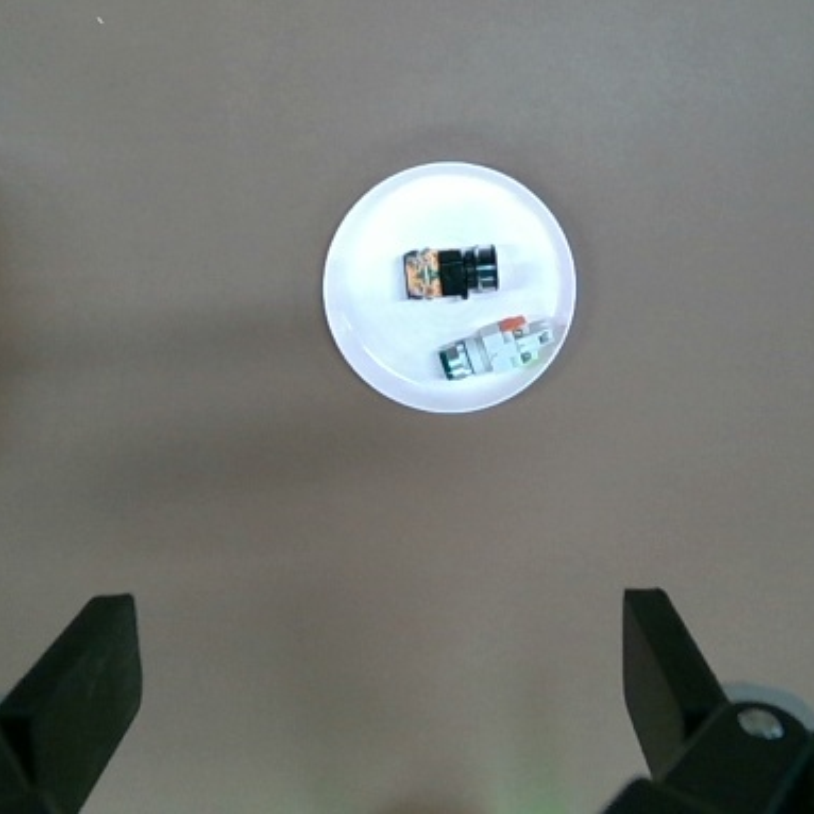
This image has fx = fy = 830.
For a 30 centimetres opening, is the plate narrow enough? Yes.
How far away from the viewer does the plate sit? 61.9 centimetres.
